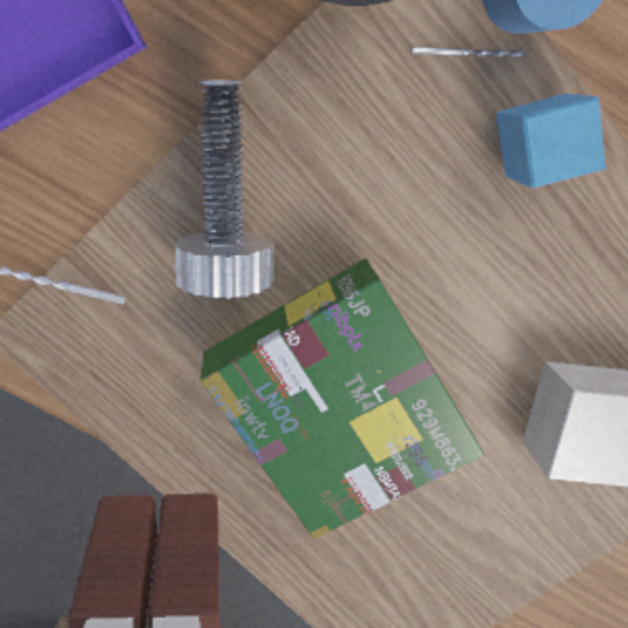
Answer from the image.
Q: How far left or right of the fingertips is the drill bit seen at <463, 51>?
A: 0.127 m right.
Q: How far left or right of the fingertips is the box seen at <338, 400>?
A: 0.071 m right.
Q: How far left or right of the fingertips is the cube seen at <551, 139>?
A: 0.158 m right.
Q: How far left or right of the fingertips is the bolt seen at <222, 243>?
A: 0.014 m right.
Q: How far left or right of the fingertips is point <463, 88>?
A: 0.129 m right.
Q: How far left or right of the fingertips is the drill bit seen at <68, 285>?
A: 0.068 m left.
